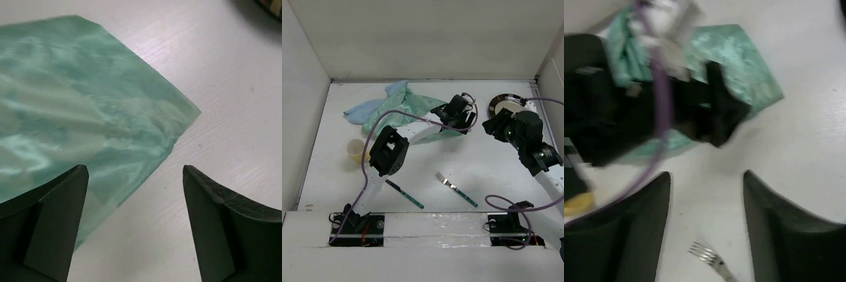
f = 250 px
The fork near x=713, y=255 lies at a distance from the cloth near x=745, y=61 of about 322 mm.
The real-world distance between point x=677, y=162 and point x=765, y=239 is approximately 392 mm.
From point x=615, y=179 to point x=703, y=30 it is 363 mm.
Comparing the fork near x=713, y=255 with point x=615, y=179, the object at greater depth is point x=615, y=179.
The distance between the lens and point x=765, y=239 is 78 mm.
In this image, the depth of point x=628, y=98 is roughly 244 mm.
